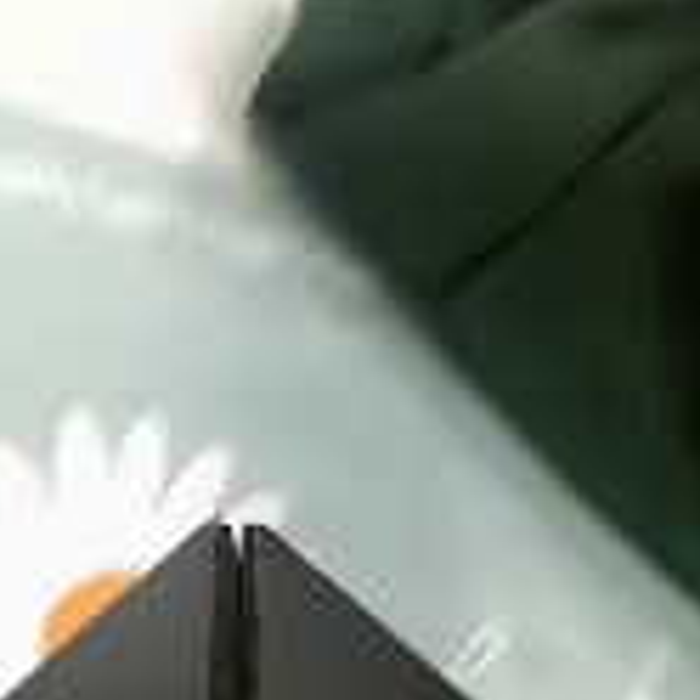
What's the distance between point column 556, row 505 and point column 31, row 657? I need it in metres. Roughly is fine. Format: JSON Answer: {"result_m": 0.17}
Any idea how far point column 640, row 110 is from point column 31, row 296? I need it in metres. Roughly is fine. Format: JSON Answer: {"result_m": 0.21}
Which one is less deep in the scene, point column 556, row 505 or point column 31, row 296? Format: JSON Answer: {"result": "point column 31, row 296"}
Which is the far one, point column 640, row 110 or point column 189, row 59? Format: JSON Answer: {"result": "point column 640, row 110"}
